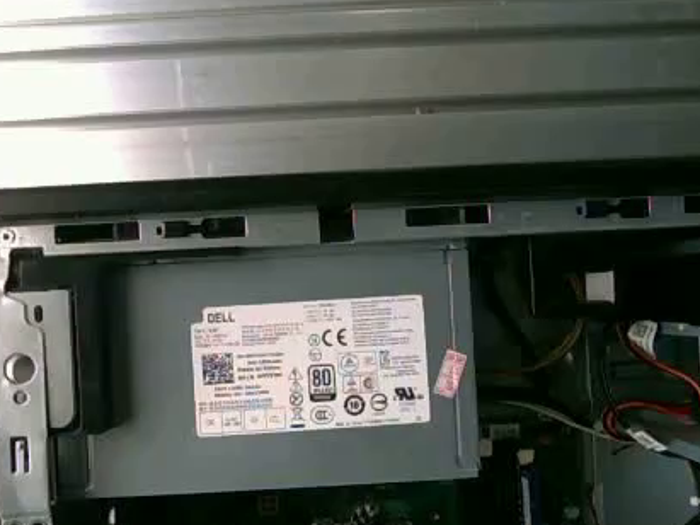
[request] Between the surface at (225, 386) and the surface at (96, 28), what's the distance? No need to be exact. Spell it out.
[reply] twenty-six centimetres
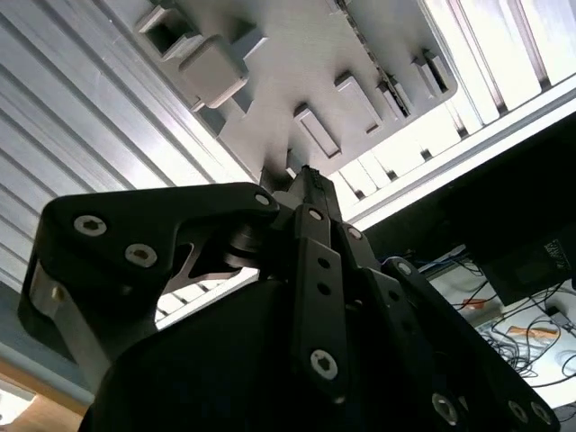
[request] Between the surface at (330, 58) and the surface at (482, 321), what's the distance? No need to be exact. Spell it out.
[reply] one hundred fifty-one centimetres
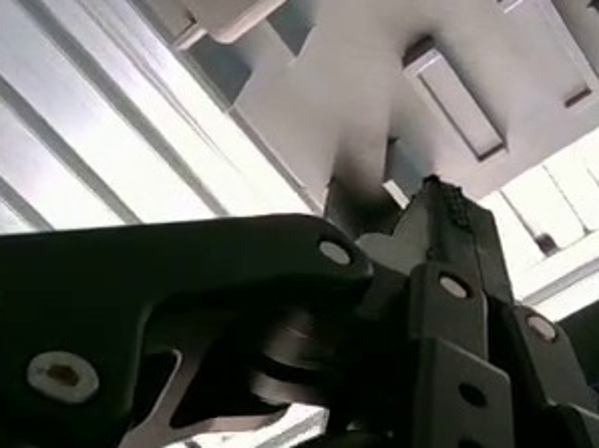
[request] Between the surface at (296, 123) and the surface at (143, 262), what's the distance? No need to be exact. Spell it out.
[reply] twenty-seven centimetres
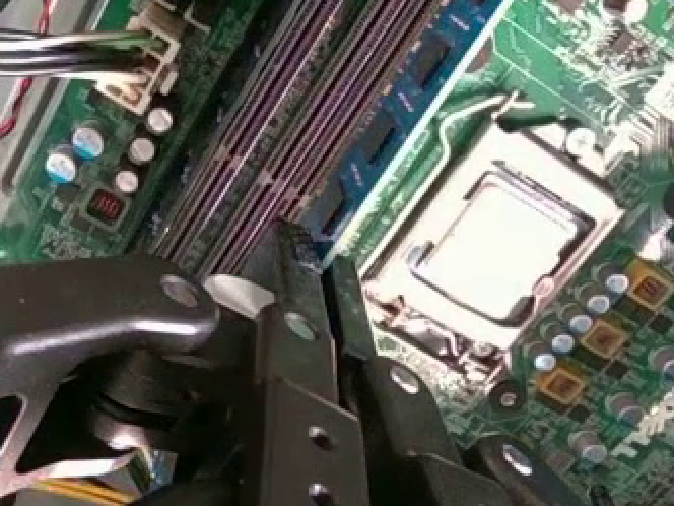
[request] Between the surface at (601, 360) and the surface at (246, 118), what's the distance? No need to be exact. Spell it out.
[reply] thirteen centimetres
